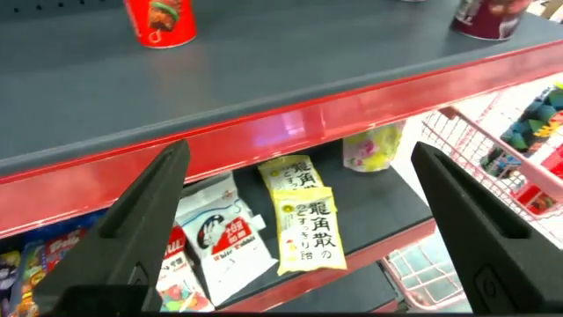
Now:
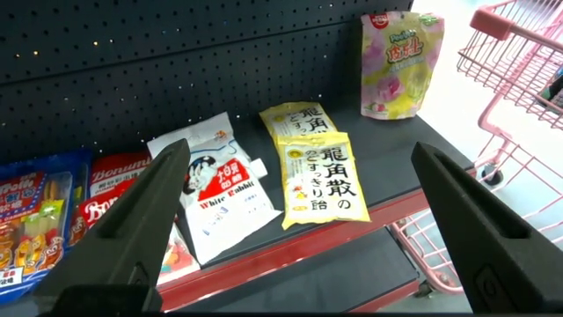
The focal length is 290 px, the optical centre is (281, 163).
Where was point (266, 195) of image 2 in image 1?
[265, 247]
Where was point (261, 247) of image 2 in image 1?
[261, 291]
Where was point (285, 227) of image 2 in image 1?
[280, 274]
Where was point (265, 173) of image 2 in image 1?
[263, 225]
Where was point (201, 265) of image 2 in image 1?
[215, 306]
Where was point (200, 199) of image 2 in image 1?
[213, 253]
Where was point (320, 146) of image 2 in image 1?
[308, 201]
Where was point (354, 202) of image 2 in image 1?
[334, 253]
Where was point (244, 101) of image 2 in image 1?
hidden
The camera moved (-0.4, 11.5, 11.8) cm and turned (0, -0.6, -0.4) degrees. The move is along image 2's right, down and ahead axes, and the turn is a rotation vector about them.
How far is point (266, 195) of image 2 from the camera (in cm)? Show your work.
Match in image 1: (265, 247)
Lens distortion: small
Corrected for the turn = (265, 247) rotated by (0, 0.6, 0.4) degrees = (267, 247)
Shift in y = 247 - 195 = 52 px
Pixels from centre = 247 - 163 = 84 px
Depth = (focal length * move down - pixels from centre * move ahead) / shift = (290 * 11.5 - 84 * 11.8) / 52 = (3335 - 991.2) / 52 = 2343.8 / 52 = 45.1 cm
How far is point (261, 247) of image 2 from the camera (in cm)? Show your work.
Match in image 1: (261, 291)
Lens distortion: small
Corrected for the turn = (261, 291) rotated by (0, 0.6, 0.4) degrees = (263, 291)
Shift in y = 291 - 247 = 44 px
Pixels from centre = 291 - 163 = 128 px
Depth = (focal length * move down - pixels from centre * move ahead) / shift = (290 * 11.5 - 128 * 11.8) / 44 = (3335 - 1510.4) / 44 = 1824.6 / 44 = 41.5 cm
